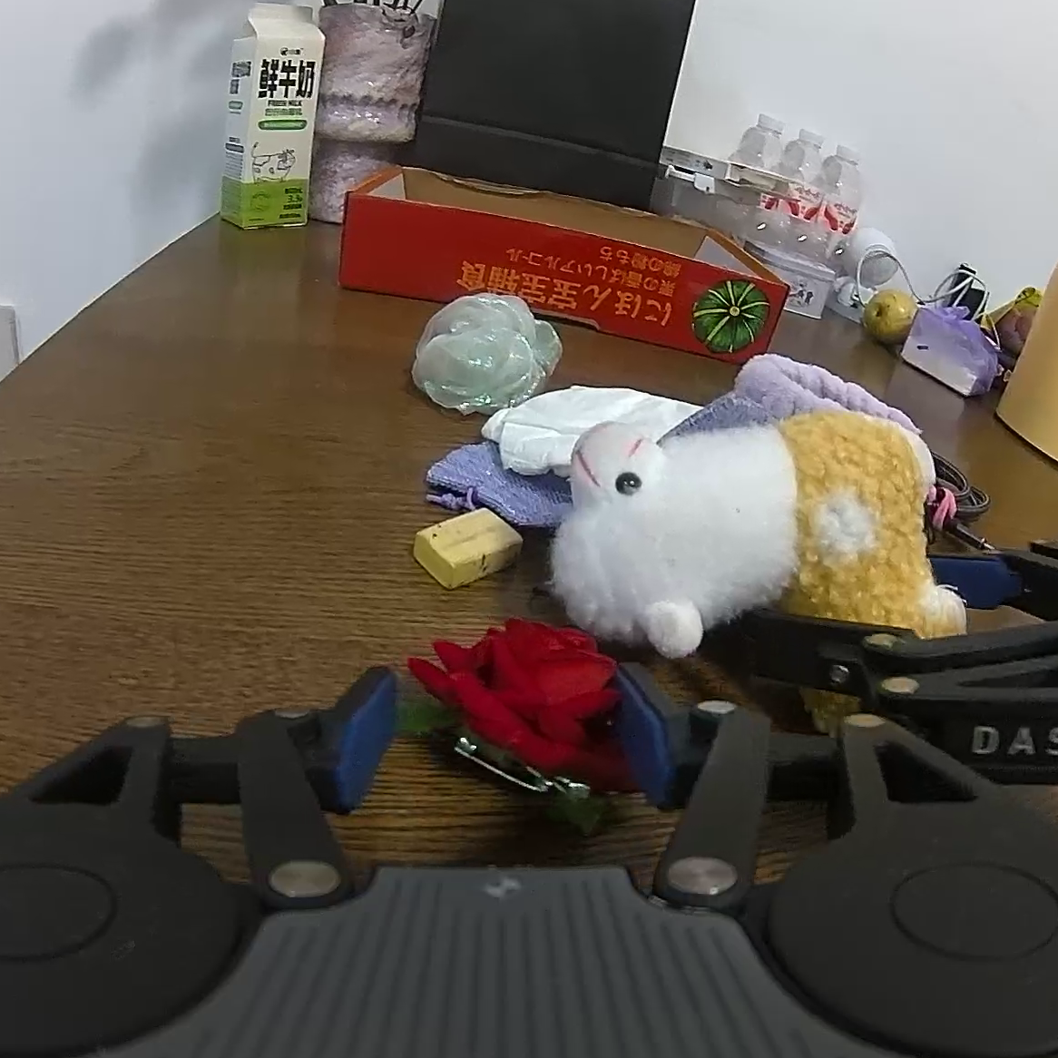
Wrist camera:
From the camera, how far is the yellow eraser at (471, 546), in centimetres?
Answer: 22.4
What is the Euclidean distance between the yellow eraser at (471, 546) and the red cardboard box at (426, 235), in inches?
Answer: 11.6
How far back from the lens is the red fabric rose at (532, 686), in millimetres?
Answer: 140
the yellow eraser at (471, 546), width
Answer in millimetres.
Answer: 22
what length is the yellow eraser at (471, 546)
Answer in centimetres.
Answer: 3.5
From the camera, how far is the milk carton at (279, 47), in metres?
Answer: 0.494
